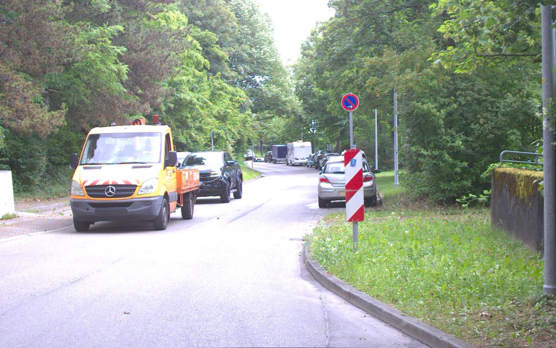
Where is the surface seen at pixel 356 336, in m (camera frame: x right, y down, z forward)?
(0.69, 1.42, 8.55)

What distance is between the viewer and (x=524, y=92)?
22863 mm

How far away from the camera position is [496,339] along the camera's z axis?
7.62 metres

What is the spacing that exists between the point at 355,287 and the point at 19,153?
25796mm

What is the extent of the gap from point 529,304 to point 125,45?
91.8 feet

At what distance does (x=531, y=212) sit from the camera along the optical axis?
1354 cm

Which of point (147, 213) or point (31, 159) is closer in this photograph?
point (147, 213)

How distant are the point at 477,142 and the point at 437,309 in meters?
14.4

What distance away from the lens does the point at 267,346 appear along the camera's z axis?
26.8 ft

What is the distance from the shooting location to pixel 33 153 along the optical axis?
34980 millimetres

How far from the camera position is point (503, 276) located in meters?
10.2

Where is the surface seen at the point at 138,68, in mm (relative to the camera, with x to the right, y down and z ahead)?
(-5375, -3957, 38754)

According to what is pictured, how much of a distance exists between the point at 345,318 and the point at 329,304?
37.9 inches

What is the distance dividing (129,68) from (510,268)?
23491mm

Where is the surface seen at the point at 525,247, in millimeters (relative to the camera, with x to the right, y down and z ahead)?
(3414, 1046, 13608)

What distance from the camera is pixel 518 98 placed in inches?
885

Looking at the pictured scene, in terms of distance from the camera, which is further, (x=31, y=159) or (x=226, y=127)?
(x=226, y=127)

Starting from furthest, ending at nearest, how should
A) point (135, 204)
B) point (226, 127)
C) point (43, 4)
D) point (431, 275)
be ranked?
point (226, 127) > point (43, 4) > point (135, 204) > point (431, 275)

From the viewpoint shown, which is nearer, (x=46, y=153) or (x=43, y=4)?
(x=43, y=4)

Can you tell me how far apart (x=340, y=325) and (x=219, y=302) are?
194cm

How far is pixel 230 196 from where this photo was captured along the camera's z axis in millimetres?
34426

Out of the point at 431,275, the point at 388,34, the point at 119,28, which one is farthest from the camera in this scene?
the point at 119,28

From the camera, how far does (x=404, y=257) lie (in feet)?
43.1
